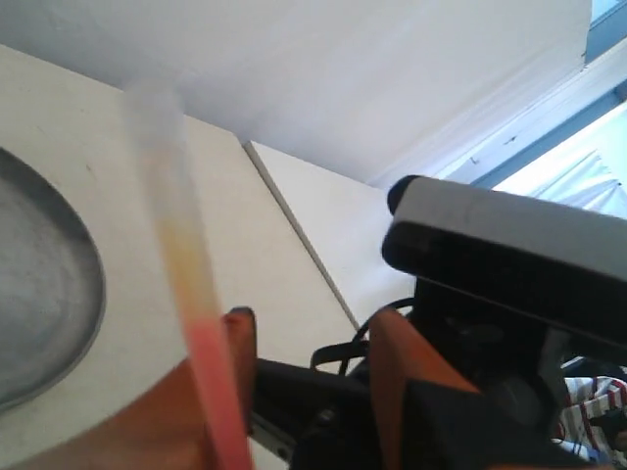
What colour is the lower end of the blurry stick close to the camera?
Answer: The lower end of the stick is red.
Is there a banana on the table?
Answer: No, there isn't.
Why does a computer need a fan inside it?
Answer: A fan moves hot air away from the parts so that they don't overheat.
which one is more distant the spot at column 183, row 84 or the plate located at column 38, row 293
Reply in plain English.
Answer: The spot at column 183, row 84, it's more distant.
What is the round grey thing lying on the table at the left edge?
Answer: A plate or shallow dish.
